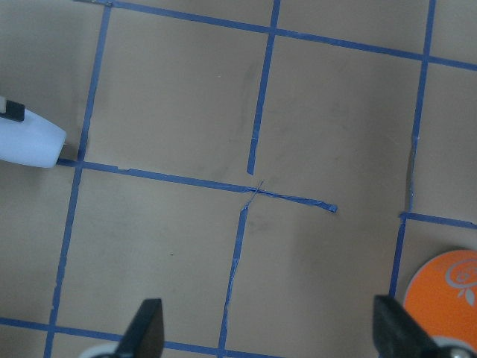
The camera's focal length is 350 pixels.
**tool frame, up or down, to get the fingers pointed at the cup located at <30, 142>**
up

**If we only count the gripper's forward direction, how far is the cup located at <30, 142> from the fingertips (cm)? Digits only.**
28.7

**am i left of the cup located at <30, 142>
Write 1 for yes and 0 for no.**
0

